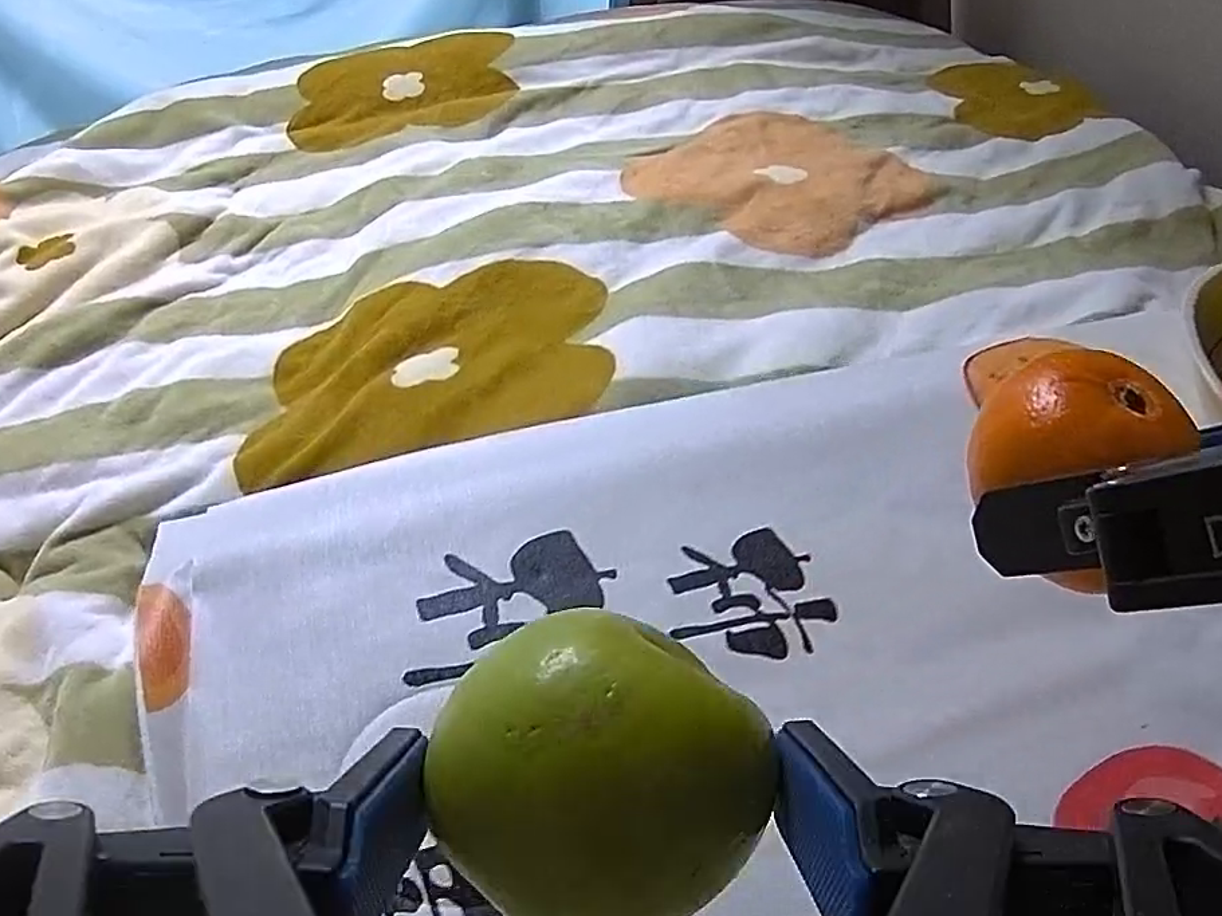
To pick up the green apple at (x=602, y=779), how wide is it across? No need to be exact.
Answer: 5cm.
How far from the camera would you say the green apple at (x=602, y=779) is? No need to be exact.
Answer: 12cm.
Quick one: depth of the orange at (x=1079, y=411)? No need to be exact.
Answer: 19cm.
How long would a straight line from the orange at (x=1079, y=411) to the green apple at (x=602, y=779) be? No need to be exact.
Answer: 13cm.
